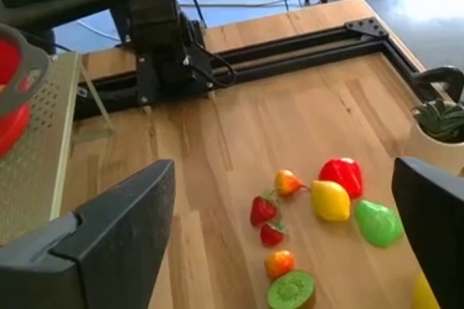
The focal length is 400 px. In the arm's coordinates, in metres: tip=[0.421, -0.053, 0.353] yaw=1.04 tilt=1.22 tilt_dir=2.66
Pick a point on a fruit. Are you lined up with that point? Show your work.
Fruit: at (290, 291)
Going straight down, the gripper lands: below the picture
Gap right in the picture ~ -0.012 m
Gap up in the picture ~ 0.111 m
Picture right, in the arm's axes = (cos(yaw), sin(yaw)) = (cos(1.04), sin(1.04)) = (0.506, 0.862)
Picture up, in the arm's axes = (-sin(yaw), cos(yaw)) = (-0.862, 0.506)
Move = gap right * picture right + gap up * picture up = -0.012 * (0.506, 0.862) + 0.111 * (-0.862, 0.506) = (-0.102, 0.046) m
New position = tip + move = (0.421, -0.053) + (-0.102, 0.046) = (0.319, -0.007) m
Distance to move = sqrt((-0.102)**2 + 0.046**2) = 0.112 m
Lined up (within 0.02 m)? 0.112 >= 0.02, so no
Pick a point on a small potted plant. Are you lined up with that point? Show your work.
Small potted plant: at (446, 129)
Going straight down, the gripper lands: below the picture
Gap right in the picture ~ 0.187 m
Gap up in the picture ~ 0.273 m
Picture right, in the arm's axes = (cos(yaw), sin(yaw)) = (cos(1.04), sin(1.04)) = (0.506, 0.862)
Picture up, in the arm's axes = (-sin(yaw), cos(yaw)) = (-0.862, 0.506)
Move = gap right * picture right + gap up * picture up = 0.187 * (0.506, 0.862) + 0.273 * (-0.862, 0.506) = (-0.141, 0.299) m
New position = tip + move = (0.421, -0.053) + (-0.141, 0.299) = (0.280, 0.246) m
Distance to move = sqrt((-0.141)**2 + 0.299**2) = 0.331 m
Lined up (within 0.02 m)? 0.331 >= 0.02, so no
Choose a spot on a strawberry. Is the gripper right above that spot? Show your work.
Strawberry: at (263, 206)
Going straight down, the gripper lands: below the picture
Gap right in the picture ~ -0.038 m
Gap up in the picture ~ 0.213 m
Picture right, in the arm's axes = (cos(yaw), sin(yaw)) = (cos(1.04), sin(1.04)) = (0.506, 0.862)
Picture up, in the arm's axes = (-sin(yaw), cos(yaw)) = (-0.862, 0.506)
Move = gap right * picture right + gap up * picture up = -0.038 * (0.506, 0.862) + 0.213 * (-0.862, 0.506) = (-0.203, 0.075) m
New position = tip + move = (0.421, -0.053) + (-0.203, 0.075) = (0.218, 0.022) m
Distance to move = sqrt((-0.203)**2 + 0.075**2) = 0.216 m
Lined up (within 0.02 m)? 0.216 >= 0.02, so no
